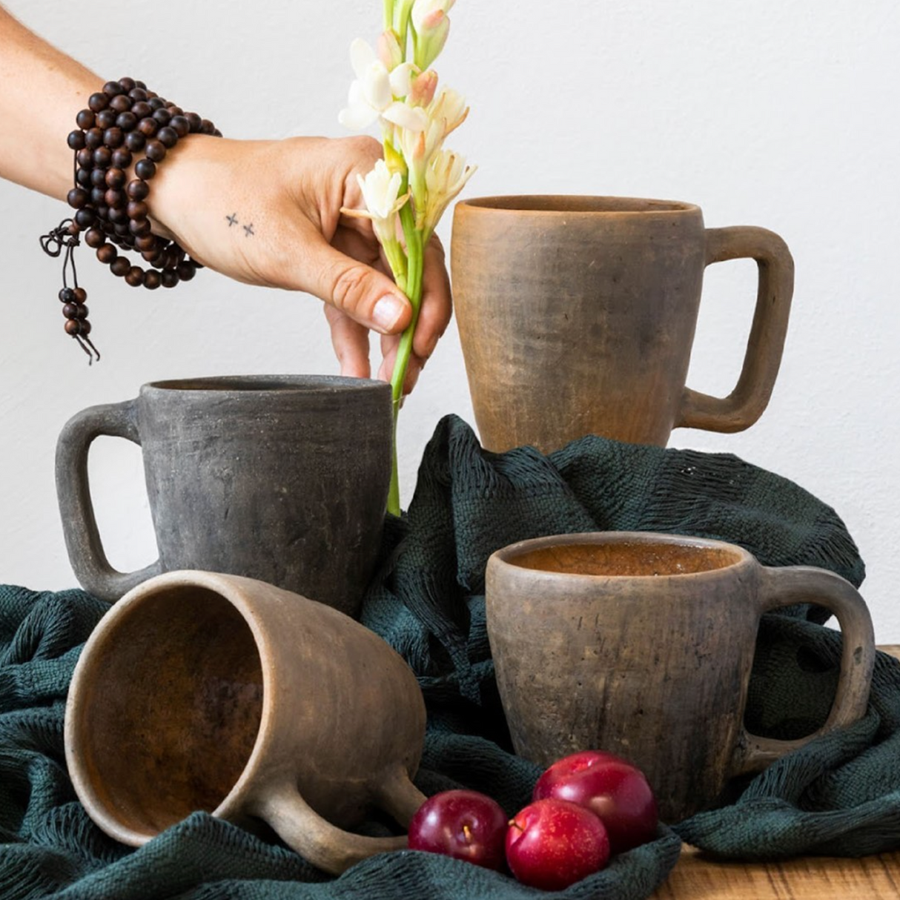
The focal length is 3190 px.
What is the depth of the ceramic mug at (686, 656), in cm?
109.6
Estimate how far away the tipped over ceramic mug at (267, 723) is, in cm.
108.2
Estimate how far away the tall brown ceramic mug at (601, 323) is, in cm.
131.4
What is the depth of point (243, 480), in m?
1.196
